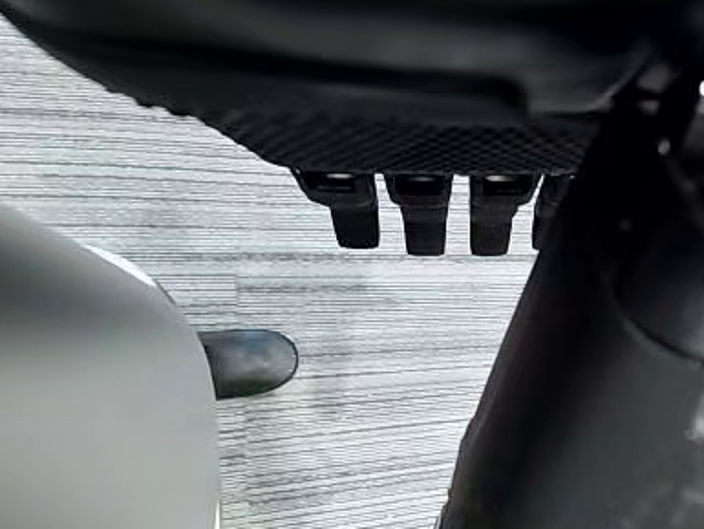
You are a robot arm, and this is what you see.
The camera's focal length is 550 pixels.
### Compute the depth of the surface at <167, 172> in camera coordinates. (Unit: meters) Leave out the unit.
0.636

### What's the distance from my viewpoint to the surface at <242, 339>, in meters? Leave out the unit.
0.589

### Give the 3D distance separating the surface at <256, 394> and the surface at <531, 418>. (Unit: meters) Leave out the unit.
0.568

